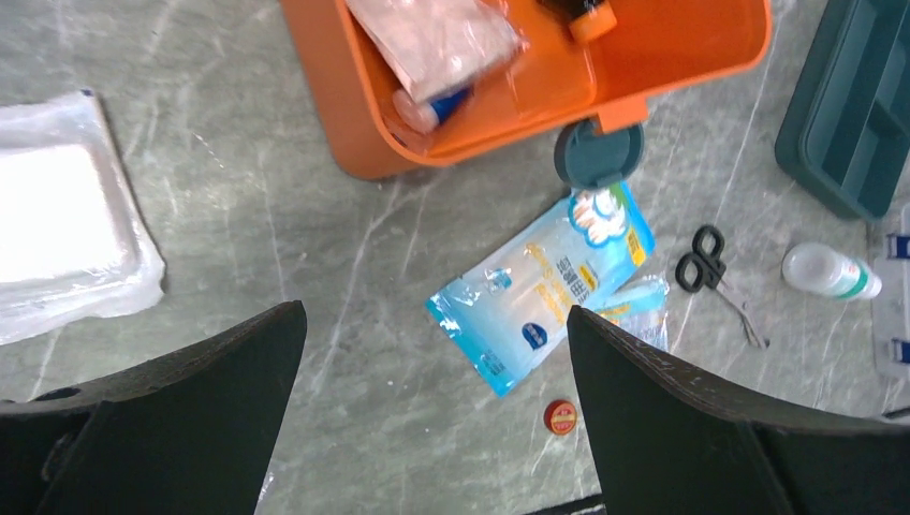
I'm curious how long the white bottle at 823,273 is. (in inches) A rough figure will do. 4 inches
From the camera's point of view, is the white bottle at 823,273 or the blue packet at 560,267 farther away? The white bottle
